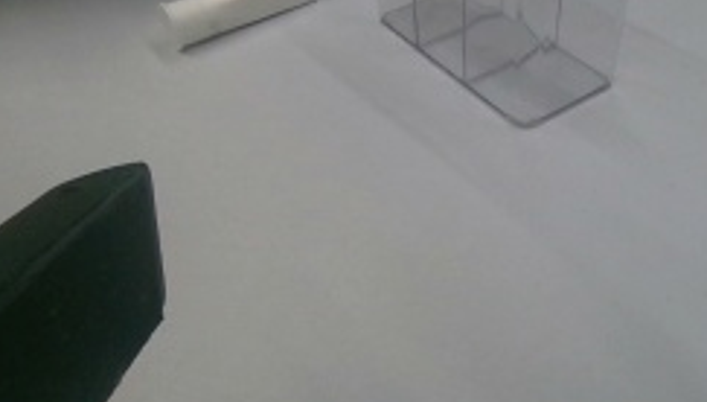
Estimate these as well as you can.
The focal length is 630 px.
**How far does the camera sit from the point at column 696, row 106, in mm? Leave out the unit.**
275

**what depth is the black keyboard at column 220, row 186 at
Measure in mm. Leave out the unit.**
black keyboard not visible

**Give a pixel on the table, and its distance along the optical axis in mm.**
column 362, row 219, 249 millimetres

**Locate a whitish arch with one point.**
no whitish arch in view

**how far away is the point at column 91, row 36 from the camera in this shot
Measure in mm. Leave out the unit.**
371

